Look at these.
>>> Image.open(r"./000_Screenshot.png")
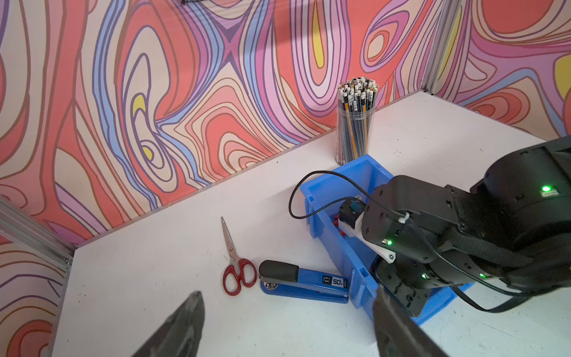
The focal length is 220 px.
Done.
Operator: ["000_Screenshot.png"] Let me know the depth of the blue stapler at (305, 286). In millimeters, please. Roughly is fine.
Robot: 345 millimeters
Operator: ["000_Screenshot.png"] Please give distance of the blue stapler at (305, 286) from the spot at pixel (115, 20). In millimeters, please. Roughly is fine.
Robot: 522 millimeters
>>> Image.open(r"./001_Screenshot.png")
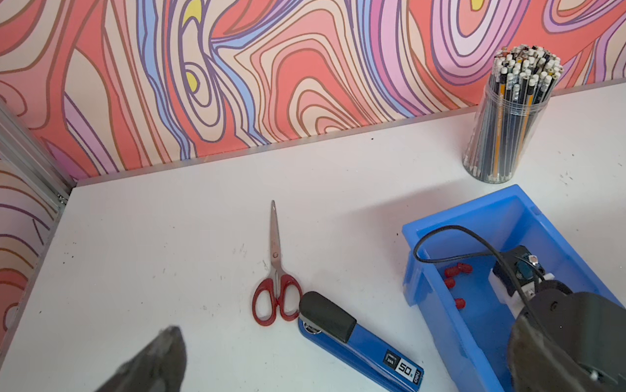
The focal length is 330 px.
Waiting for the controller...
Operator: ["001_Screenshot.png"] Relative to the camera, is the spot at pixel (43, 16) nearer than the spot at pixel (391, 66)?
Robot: yes
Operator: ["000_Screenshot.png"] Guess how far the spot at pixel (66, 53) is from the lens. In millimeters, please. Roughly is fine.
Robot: 366 millimeters
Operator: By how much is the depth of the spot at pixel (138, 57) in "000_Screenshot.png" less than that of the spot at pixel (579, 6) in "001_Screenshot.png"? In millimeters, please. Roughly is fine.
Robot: 105 millimeters
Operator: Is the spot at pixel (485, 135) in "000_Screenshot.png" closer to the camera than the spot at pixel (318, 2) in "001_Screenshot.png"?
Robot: no
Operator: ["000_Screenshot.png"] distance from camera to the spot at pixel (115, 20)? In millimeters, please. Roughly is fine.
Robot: 375 millimeters
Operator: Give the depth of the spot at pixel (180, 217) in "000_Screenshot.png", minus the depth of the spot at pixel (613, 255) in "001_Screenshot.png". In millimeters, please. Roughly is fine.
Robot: 117 millimeters
